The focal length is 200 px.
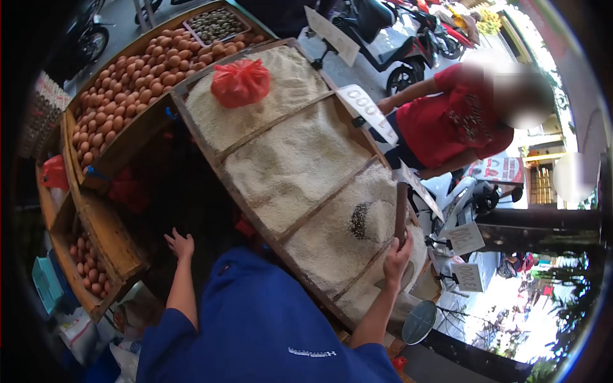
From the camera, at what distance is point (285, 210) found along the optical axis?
0.61m

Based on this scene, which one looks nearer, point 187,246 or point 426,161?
point 187,246

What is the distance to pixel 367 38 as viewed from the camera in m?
1.36

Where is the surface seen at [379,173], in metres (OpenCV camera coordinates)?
(0.244, -0.095, 0.699)

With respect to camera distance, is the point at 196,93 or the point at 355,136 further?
the point at 355,136

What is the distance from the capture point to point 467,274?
0.63 meters

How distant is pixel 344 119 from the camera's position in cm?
71.9

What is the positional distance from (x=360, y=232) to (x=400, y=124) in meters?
0.65

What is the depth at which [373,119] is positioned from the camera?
19.51 inches

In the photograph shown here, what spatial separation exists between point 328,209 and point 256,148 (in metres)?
0.29

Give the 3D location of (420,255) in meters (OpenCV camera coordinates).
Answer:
(0.450, 0.240, 0.723)

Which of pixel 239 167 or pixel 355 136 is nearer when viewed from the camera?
pixel 239 167

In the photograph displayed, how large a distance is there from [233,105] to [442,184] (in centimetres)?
129.8

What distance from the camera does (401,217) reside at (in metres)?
0.50

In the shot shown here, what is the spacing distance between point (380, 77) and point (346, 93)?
1.97 meters

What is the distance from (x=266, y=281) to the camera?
42.2cm

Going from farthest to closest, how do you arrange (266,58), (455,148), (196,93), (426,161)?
(426,161)
(455,148)
(266,58)
(196,93)

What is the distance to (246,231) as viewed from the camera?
2.196ft

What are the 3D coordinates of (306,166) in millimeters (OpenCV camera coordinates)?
(-26, -112, 681)

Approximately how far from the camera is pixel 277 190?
616 mm

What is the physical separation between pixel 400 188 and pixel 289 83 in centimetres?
49.6

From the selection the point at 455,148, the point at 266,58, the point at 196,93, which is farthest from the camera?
the point at 455,148

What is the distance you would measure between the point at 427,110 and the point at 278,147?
2.262ft
